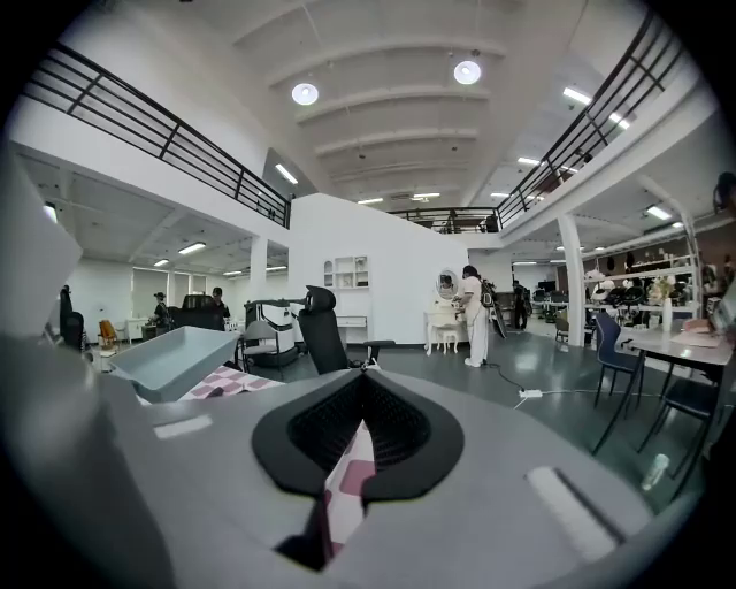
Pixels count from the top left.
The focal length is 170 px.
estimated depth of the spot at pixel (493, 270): 545.0 centimeters
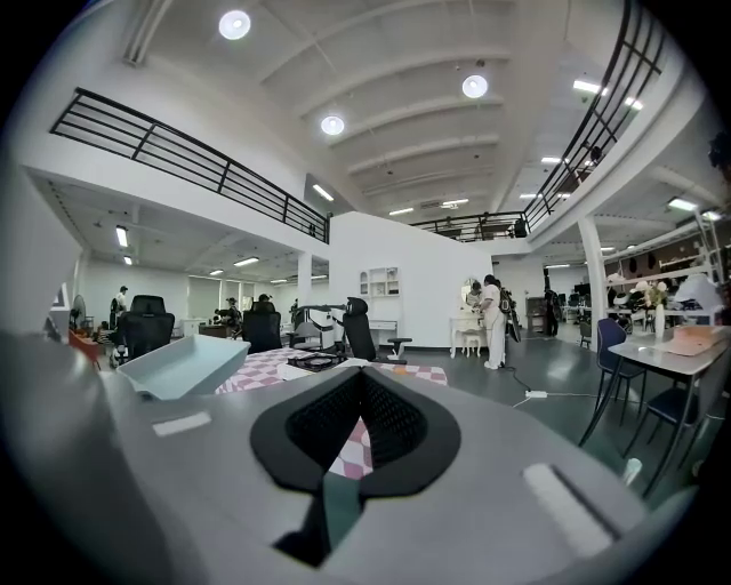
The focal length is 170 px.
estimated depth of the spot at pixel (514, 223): 444.3 centimeters
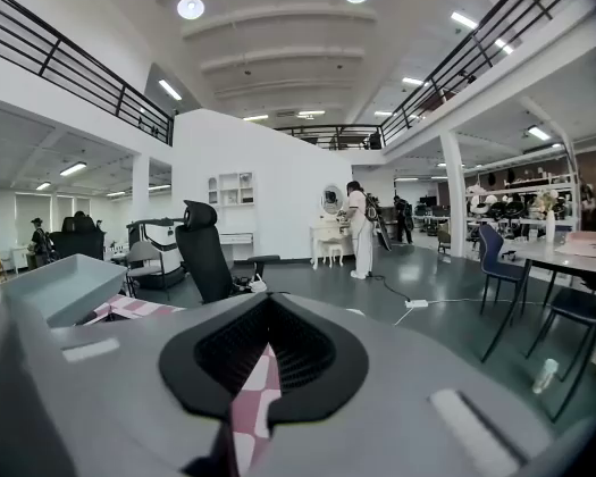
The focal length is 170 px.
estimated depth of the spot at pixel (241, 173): 314.5 centimeters
